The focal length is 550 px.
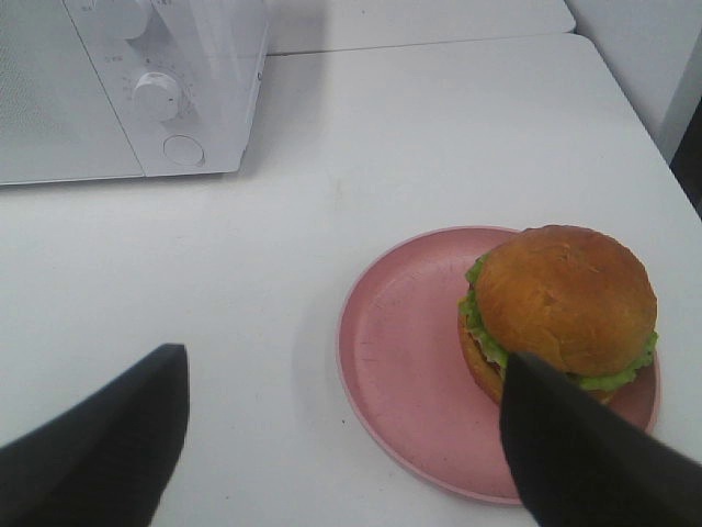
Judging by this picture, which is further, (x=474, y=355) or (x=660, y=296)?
(x=660, y=296)

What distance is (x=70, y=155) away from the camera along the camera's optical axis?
515mm

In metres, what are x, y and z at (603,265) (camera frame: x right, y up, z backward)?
(0.138, -0.012, -0.303)

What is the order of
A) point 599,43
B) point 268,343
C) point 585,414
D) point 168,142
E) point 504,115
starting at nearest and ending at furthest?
point 585,414
point 268,343
point 168,142
point 504,115
point 599,43

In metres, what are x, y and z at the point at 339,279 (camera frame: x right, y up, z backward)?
(-0.010, -0.030, -0.453)

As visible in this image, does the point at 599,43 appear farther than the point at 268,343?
Yes

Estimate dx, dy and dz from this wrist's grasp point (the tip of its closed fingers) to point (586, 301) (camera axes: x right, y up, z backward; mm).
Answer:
(125, 0, -174)

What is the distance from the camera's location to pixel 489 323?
0.33 m

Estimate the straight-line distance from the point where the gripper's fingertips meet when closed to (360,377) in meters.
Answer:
0.28

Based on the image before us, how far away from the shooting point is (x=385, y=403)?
374 mm

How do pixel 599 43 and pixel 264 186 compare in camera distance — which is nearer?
pixel 264 186

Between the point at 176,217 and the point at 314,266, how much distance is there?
0.492 ft

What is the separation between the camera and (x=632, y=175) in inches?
19.98

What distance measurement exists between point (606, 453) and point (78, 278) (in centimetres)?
47.9

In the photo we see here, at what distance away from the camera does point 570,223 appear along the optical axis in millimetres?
473

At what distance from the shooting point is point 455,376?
382 millimetres

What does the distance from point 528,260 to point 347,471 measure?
174mm

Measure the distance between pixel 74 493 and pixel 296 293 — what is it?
382mm

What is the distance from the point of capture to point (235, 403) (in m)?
0.39

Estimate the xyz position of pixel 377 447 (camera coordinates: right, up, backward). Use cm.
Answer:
(1.7, -13.4, -36.0)

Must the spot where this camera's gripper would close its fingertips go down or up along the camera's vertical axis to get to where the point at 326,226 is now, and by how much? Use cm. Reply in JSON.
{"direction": "up", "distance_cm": 4.6}

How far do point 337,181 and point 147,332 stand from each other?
21.9 centimetres

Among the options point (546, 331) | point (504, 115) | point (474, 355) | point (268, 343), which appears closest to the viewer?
point (546, 331)

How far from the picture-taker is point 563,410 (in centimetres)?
9.7

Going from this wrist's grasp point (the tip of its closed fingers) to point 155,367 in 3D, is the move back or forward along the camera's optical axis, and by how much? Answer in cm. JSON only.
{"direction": "back", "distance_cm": 2.1}

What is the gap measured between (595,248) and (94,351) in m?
0.36

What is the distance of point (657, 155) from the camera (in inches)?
20.57
